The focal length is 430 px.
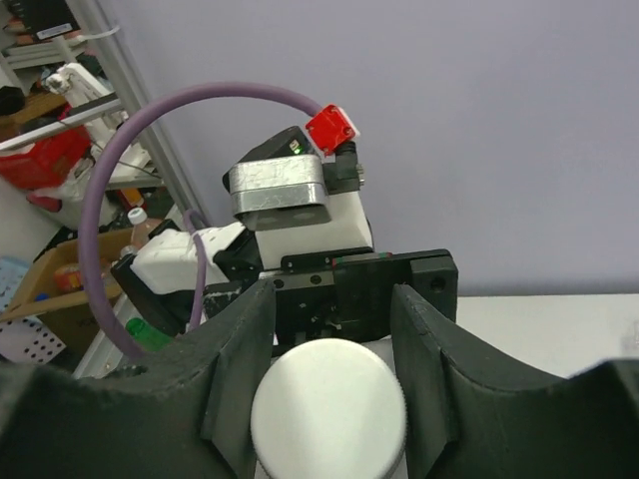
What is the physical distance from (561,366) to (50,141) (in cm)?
251.1

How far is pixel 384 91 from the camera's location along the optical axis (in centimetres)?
55.3

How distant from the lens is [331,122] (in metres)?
0.202

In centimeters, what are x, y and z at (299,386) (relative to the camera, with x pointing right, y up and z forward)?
(-0.5, -3.8, 11.3)

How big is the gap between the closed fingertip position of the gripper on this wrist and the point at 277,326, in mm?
105

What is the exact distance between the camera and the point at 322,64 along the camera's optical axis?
0.543m

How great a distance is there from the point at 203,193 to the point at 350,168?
0.569 metres

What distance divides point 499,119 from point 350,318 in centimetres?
43.5

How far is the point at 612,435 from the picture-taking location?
0.036 metres

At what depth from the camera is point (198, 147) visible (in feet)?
2.182

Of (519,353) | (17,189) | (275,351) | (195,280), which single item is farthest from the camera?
(17,189)

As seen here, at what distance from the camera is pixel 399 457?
0.103 metres

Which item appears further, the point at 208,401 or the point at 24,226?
the point at 24,226

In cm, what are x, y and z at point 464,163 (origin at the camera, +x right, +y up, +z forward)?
(20.7, 10.9, 60.6)

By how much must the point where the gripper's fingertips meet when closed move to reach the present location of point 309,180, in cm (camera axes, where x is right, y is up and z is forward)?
(-0.9, 4.4, 3.9)

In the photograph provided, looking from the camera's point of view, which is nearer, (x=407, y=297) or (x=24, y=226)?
(x=407, y=297)

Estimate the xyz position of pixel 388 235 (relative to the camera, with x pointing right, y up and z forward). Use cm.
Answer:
(11.7, 0.8, 72.5)

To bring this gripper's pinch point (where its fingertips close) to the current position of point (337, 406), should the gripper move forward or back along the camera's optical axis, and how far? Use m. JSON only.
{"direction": "back", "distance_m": 0.040}

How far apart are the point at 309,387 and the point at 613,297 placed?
0.791m

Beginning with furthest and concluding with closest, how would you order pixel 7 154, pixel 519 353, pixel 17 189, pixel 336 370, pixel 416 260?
1. pixel 17 189
2. pixel 7 154
3. pixel 519 353
4. pixel 416 260
5. pixel 336 370

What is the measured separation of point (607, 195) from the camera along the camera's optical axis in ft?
1.983

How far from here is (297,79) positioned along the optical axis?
56.3cm

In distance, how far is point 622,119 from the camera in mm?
526

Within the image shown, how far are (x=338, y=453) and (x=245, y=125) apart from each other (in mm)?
576

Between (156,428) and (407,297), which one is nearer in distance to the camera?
(156,428)

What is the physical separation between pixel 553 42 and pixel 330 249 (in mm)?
429

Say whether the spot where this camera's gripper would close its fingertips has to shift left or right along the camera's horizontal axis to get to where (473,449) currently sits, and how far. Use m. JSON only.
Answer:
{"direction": "right", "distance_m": 0.018}
